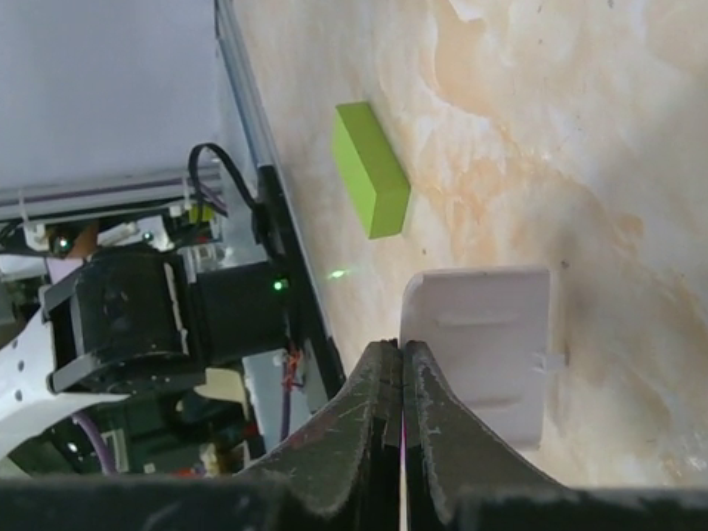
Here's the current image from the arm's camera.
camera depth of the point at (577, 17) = 4.9 in.
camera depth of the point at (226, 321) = 16.6 in.
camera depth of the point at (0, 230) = 29.3 in.
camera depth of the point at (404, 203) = 9.2 in.
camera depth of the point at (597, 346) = 5.4 in.
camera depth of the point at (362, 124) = 9.7 in.
